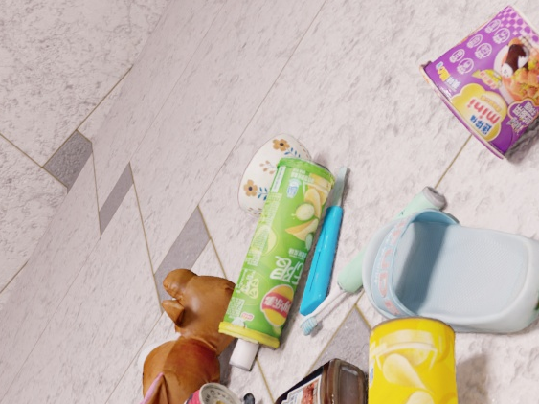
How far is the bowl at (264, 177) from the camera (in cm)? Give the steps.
Edge pixels: (298, 141), (238, 203)
Actual size across the view: about 10.9 cm
Size in the image = sqrt((298 - 238)^2 + (203 - 141)^2) = 86 px
Focal length: about 880 px
Depth = focal length * actual size / size in the image = 880 * 10.9 / 86 = 111.5 cm
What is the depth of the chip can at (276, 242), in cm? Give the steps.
Edge pixels: (308, 160), (247, 340)
Actual size across the view: about 22.0 cm
Size in the image = sqrt((308 - 247)^2 + (340 - 160)^2) = 190 px
Depth = focal length * actual size / size in the image = 880 * 22.0 / 190 = 101.9 cm
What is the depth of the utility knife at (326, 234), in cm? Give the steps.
Edge pixels: (347, 169), (310, 314)
Actual size across the view: about 17.3 cm
Size in the image = sqrt((347 - 310)^2 + (314 - 169)^2) = 150 px
Depth = focal length * actual size / size in the image = 880 * 17.3 / 150 = 101.5 cm
